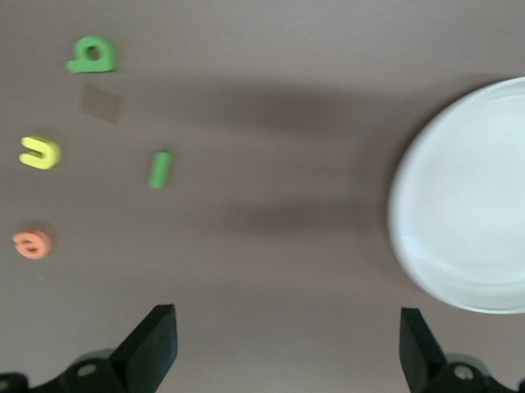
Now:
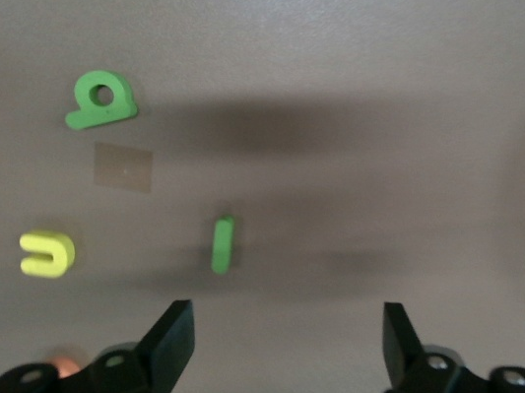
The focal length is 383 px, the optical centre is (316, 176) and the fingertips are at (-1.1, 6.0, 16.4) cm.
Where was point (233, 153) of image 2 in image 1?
[178, 108]
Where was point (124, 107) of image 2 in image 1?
[107, 64]
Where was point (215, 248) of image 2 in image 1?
[156, 171]
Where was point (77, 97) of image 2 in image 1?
[76, 51]
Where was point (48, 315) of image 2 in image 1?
[35, 196]
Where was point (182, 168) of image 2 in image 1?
[141, 112]
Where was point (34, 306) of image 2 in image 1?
[26, 187]
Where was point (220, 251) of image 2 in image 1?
[160, 174]
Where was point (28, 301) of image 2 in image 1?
[21, 183]
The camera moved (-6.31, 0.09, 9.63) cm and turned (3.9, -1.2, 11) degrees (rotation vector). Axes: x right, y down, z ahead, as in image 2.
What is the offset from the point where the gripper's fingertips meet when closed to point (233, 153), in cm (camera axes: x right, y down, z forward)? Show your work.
In image 1: (178, 108)
Lens distortion: small
Corrected for the turn = (178, 108) rotated by (-3.9, 1.2, -11) degrees = (180, 161)
Disparity in x = 180 - 233 = -53 px
Pixels from centre = 180 - 316 = -136 px
Depth = (focal length · move right - pixels from centre · move ahead) / disparity = (383 · (-6.31) - (-136) · 9.63) / (-53) = (-2416.73 - (-1309.68)) / (-53) = -1107.05 / (-53) = 20.9 cm
Right of the camera = (x - centre x) · depth / focal length = (233 - 316) · 20.9 / 383 = -4.5 cm
Down from the camera = (y - centre y) · depth / focal length = (153 - 176) · 20.9 / 383 = -1.3 cm
Offset = (right, down, depth) - fingertips = (-4.5, -1.3, 20.9) - (-1.1, 6.0, 16.4) = (-3.4, -7.3, 4.5) cm
Would the fingertips close on that exact spot? no
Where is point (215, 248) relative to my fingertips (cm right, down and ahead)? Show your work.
In image 1: (156, 171)
Lens distortion: small
Corrected for the turn = (156, 171) rotated by (-3.9, 1.2, -11) degrees = (169, 227)
Disparity in x = 169 - 215 = -46 px
Pixels from centre = 169 - 316 = -147 px
Depth = (focal length · move right - pixels from centre · move ahead) / disparity = (383 · (-6.31) - (-147) · 9.63) / (-46) = (-2416.73 - (-1415.61)) / (-46) = -1001.12 / (-46) = 21.8 cm
Right of the camera = (x - centre x) · depth / focal length = (215 - 316) · 21.8 / 383 = -5.7 cm
Down from the camera = (y - centre y) · depth / focal length = (248 - 176) · 21.8 / 383 = 4.1 cm
Offset = (right, down, depth) - fingertips = (-5.7, 4.1, 21.8) - (-1.1, 6.0, 16.4) = (-4.6, -1.9, 5.4) cm
Would the fingertips close on that exact spot? no
